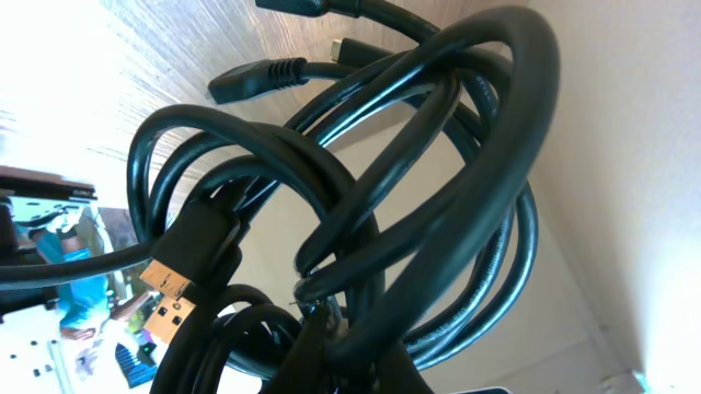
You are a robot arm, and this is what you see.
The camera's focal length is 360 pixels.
How far is the spot at (628, 271) beyond the spot at (207, 267) as seen from the camera in cm? Answer in a sentence.
Compared with the spot at (207, 267), the spot at (628, 271) is farther from the lens by 52.1 centimeters.

From where the camera stands, is the spot at (526, 308) or the spot at (219, 33) closer? Answer in a sentence.
Of the spot at (219, 33) and the spot at (526, 308), the one nearer the lens is the spot at (219, 33).

Seen from the camera, which is farther off, the spot at (111, 32) or the spot at (588, 234)? Answer in a sentence.
Between the spot at (111, 32) and the spot at (588, 234), the more distant from the lens is the spot at (588, 234).

What's the z-distance of the spot at (548, 195) from the camera in cm? Answer in a sentence.
The camera sees the spot at (548, 195) at a depth of 78.7 centimeters.

How far off is the spot at (628, 271) from the spot at (219, 33) in cm? Answer in a sentence.
The spot at (219, 33) and the spot at (628, 271) sit about 76.5 centimeters from each other.

How far is the spot at (548, 195) located from the spot at (207, 267) in cm? Answer in a sentence.
The spot at (548, 195) and the spot at (207, 267) are 82.5 centimeters apart.

